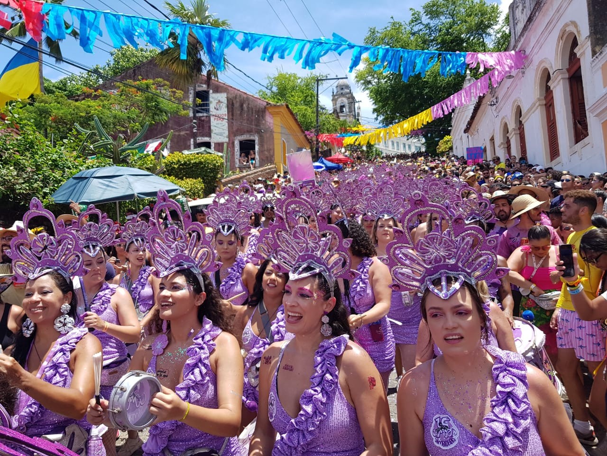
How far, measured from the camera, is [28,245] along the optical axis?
325 centimetres

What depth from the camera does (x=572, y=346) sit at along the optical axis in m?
3.96

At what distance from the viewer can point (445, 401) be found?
2043 mm

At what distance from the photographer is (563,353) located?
4055mm

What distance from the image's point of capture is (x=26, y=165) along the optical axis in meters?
11.7

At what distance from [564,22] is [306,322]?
1293 cm

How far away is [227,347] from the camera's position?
2.60m

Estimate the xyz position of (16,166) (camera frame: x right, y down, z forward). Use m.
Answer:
(-6.71, -1.45, 11.57)

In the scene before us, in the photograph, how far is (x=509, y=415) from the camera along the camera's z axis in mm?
1899

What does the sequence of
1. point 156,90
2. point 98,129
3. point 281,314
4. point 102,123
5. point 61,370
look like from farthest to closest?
point 156,90
point 102,123
point 98,129
point 281,314
point 61,370

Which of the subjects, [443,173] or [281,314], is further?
[443,173]

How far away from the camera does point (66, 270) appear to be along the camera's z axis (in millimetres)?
3102

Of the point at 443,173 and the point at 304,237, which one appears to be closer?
the point at 304,237

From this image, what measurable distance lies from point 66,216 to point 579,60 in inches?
462

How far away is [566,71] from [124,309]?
13.1 m

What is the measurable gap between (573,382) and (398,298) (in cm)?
156

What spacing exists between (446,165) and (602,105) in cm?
1335

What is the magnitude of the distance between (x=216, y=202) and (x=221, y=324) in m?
3.83

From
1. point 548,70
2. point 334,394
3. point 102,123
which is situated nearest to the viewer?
point 334,394

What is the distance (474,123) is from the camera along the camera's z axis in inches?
1257

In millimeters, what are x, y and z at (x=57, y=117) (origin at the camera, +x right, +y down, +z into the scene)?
(-10171, -4580, 20484)

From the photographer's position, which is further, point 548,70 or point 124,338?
point 548,70

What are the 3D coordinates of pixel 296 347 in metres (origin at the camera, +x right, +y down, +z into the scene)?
(-0.03, 0.60, 2.49)
